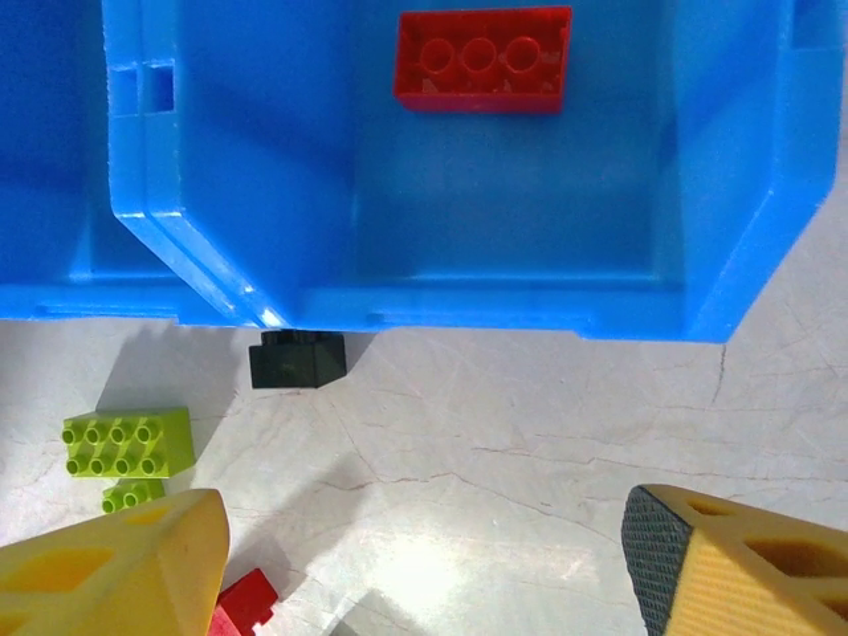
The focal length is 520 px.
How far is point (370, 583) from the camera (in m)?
0.251
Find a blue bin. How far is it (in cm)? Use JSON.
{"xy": [637, 212], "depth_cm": 20.3}
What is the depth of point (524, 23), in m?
0.191
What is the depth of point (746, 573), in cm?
6.1
